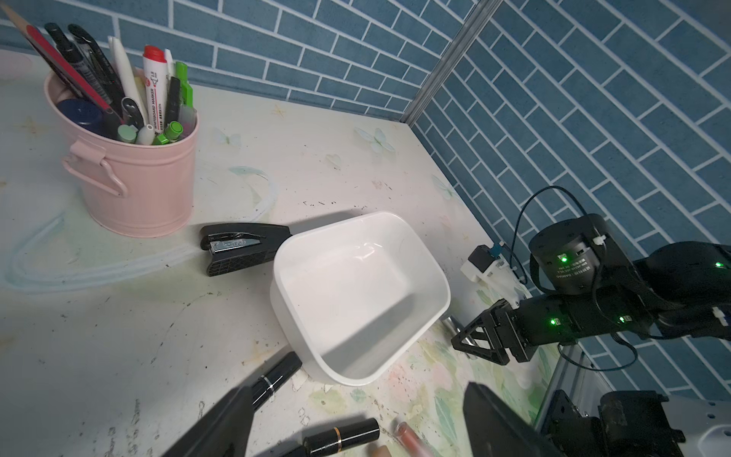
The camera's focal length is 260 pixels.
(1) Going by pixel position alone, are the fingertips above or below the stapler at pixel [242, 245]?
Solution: below
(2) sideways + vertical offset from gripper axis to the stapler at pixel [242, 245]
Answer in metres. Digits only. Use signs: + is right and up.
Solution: (-0.132, -0.045)
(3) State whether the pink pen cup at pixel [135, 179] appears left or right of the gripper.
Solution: left
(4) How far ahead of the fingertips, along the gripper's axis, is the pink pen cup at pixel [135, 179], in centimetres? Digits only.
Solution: 14.9
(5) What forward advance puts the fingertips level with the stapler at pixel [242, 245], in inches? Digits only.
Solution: 7.9
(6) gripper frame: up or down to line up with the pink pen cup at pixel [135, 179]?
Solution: up
